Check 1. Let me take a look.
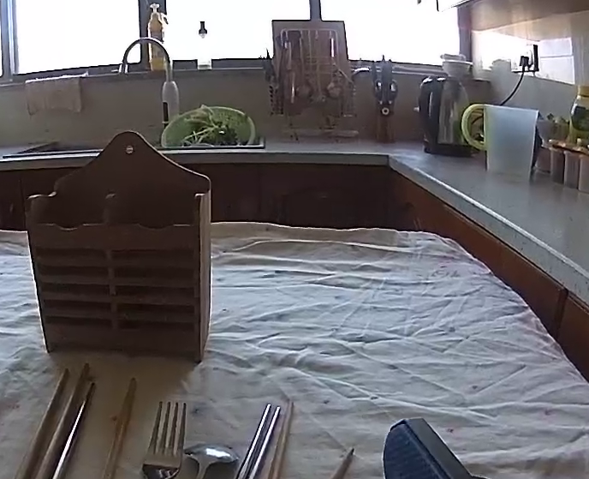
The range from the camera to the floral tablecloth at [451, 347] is 47 cm.
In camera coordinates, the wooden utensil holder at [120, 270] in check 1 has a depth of 41 cm.
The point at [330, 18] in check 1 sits 204 cm from the camera.
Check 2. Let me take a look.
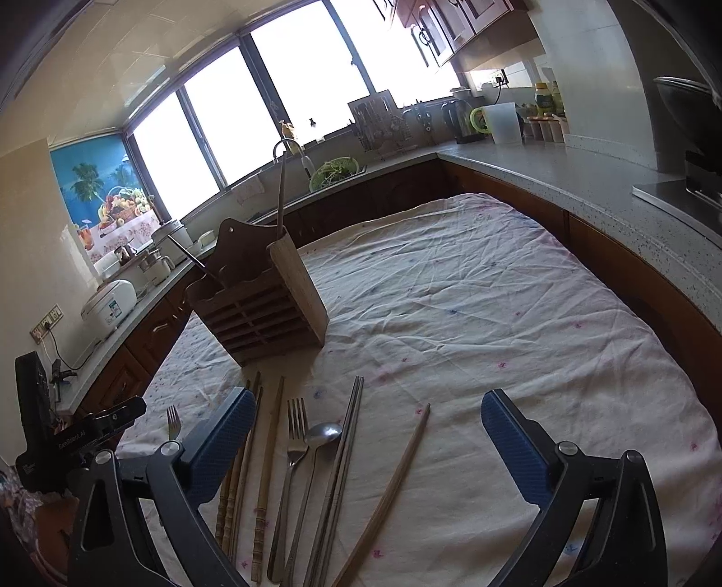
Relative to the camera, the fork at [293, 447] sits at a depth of 23 cm.
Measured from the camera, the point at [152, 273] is 129 cm away.
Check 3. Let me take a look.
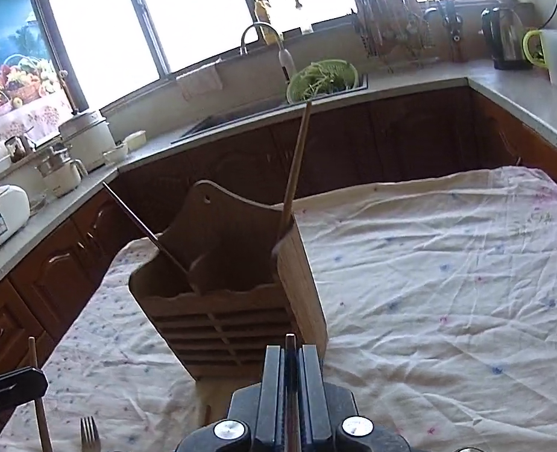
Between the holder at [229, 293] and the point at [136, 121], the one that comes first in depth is the holder at [229, 293].
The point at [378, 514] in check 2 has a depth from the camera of 16 cm.
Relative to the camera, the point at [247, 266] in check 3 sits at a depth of 34 cm.
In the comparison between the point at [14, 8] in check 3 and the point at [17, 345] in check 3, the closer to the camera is the point at [17, 345] in check 3.
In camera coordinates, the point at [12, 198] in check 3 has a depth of 119 cm.
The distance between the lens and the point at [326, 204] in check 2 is 125 cm.
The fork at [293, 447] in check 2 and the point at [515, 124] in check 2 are 107 cm apart.
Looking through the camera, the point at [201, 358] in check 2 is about 44 cm away.
